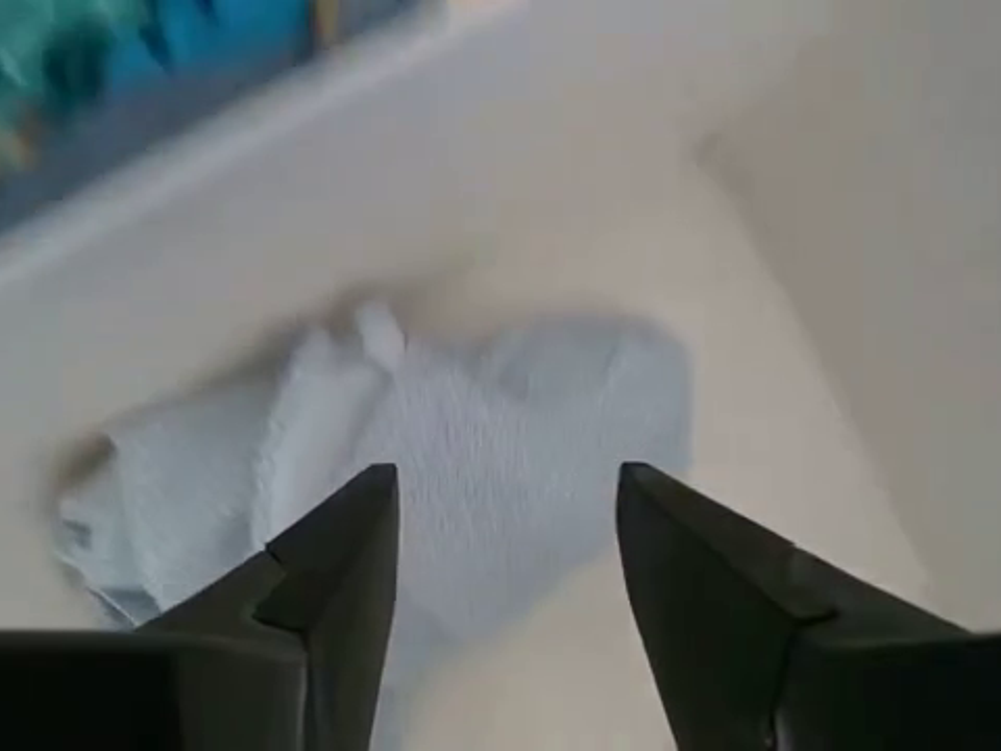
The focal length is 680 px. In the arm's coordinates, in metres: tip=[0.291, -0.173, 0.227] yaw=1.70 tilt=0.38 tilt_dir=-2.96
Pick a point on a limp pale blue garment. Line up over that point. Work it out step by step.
Limp pale blue garment: pixel (451, 470)
Going straight down, the gripper lands at: (474, 435)
Error right in the image ≈ -0.009 m
Error up in the image ≈ -0.014 m
Image right, in the arm's axes = (cos(yaw), sin(yaw)) = (cos(1.70), sin(1.70)) = (-0.129, 0.992)
Image up, in the arm's axes = (-sin(yaw), cos(yaw)) = (-0.992, -0.129)
Move = error right × image right + error up × image up = -0.009 × (-0.129, 0.992) + (-0.014) × (-0.992, -0.129) = (0.015, -0.007) m
Target = tip + move = (0.291, -0.173) + (0.015, -0.007) = (0.306, -0.180) m
Distance to move = √(0.015² + (-0.007)²) = 0.017 m
Lined up before moving (within 0.02 m)? 0.017 < 0.02, so yes
